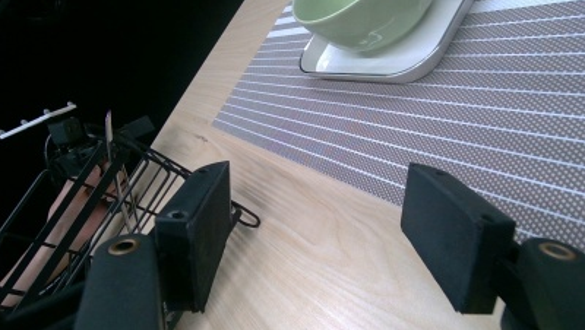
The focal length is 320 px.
Between point (24, 119) and point (262, 213), which is nearer the lens?
point (262, 213)
What's the distance to point (360, 200) from the camera position?
approximately 21.9 centimetres
How much distance separates the camera from point (185, 62)?
approximately 114.8 centimetres
Can you tell me which is farther away, point (493, 193) or point (439, 70)?
point (439, 70)
